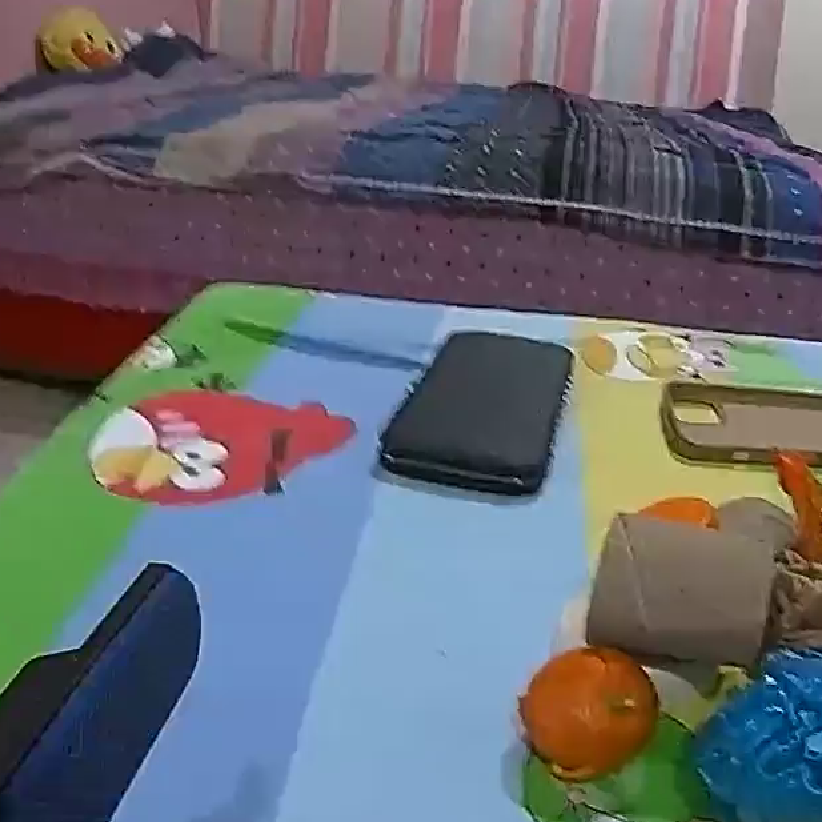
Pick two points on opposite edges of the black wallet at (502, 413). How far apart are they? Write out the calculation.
Real span ≈ 8.0 cm
Opposite edges: (407, 397), (559, 424)
Apparent span = sqrt((559 - 407)^2 + (424 - 397)^2) = 154 px
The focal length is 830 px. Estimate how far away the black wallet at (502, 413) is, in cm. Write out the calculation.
Depth = focal length * real span / apparent span = 830 * 8.0 / 154 = 43.1 cm
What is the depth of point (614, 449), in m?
0.426
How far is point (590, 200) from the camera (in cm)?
120.6
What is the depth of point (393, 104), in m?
1.724
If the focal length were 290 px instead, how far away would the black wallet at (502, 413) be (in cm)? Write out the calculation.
Depth = focal length * real span / apparent span = 290 * 8.0 / 154 = 15.1 cm
